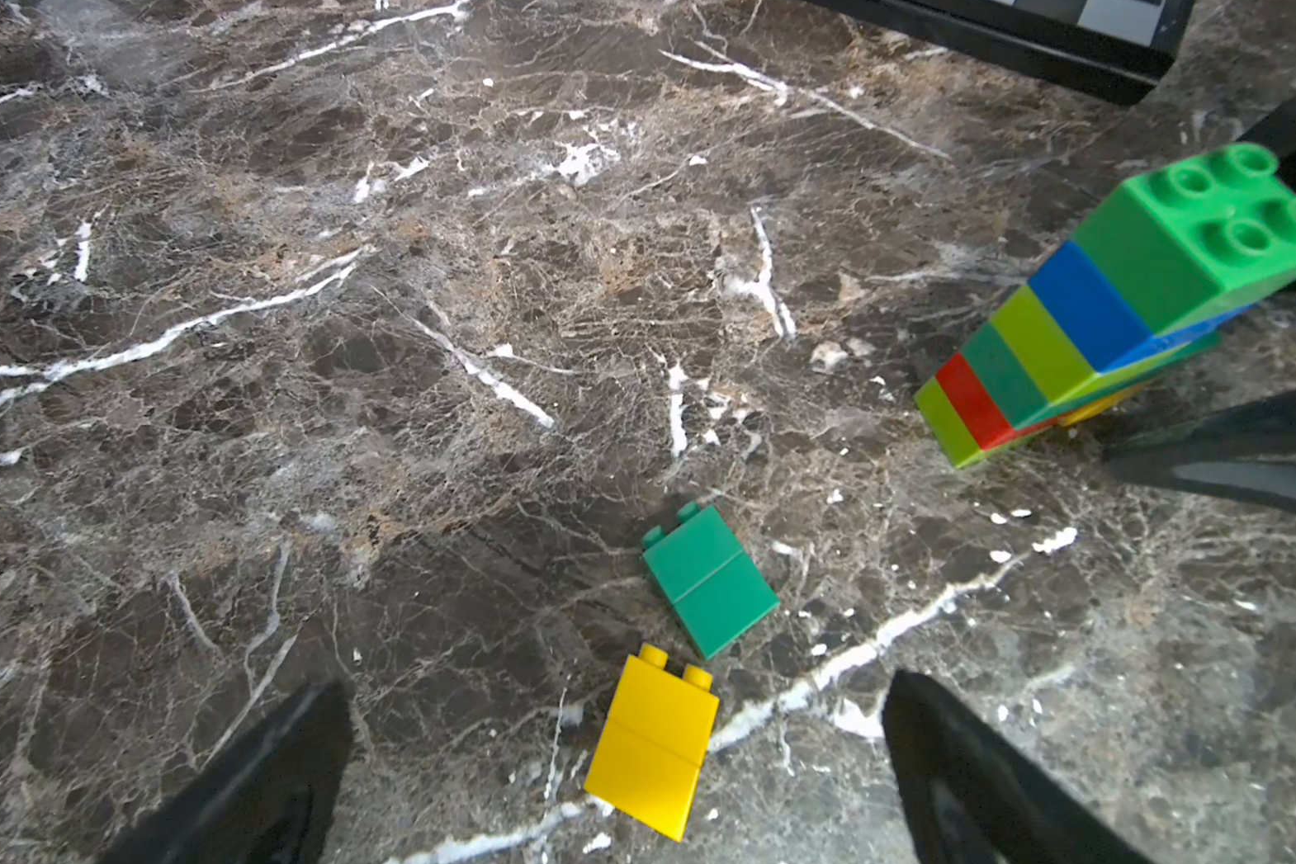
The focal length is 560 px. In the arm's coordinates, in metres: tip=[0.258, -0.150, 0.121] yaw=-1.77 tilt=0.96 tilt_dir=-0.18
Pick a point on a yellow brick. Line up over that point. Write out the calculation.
Yellow brick: at (649, 754)
Going straight down, the gripper lands at: (616, 698)
Gap right in the picture ~ 0.010 m
Gap up in the picture ~ -0.014 m
Picture right, in the arm's axes = (cos(yaw), sin(yaw)) = (cos(-1.77), sin(-1.77)) = (-0.198, -0.980)
Picture up, in the arm's axes = (-sin(yaw), cos(yaw)) = (0.980, -0.198)
Move = gap right * picture right + gap up * picture up = 0.010 * (-0.198, -0.980) + (-0.014) * (0.980, -0.198) = (-0.016, -0.007) m
New position = tip + move = (0.258, -0.150) + (-0.016, -0.007) = (0.242, -0.157) m
Distance to move = sqrt((-0.016)**2 + (-0.007)**2) = 0.017 m
Lined up to begin with (within 0.02 m)? 0.017 < 0.02, so yes
